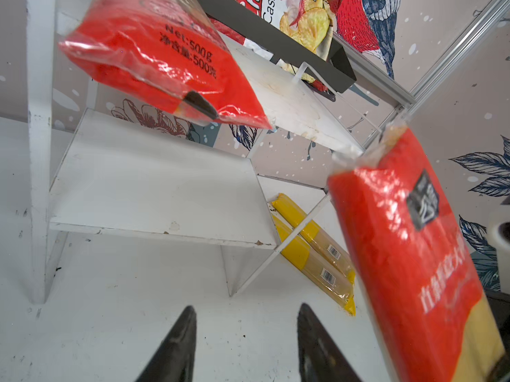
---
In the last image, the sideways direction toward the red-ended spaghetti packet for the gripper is right.
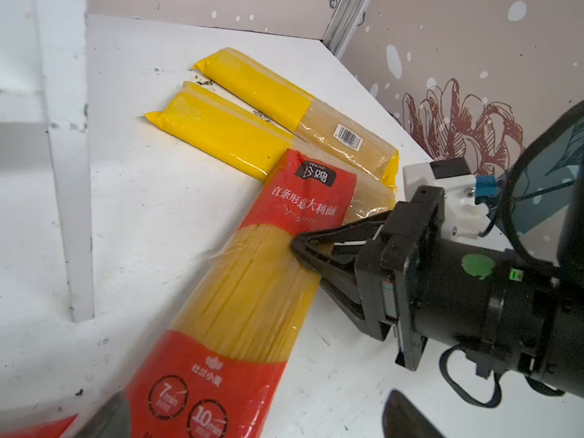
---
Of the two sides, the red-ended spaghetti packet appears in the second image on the left.
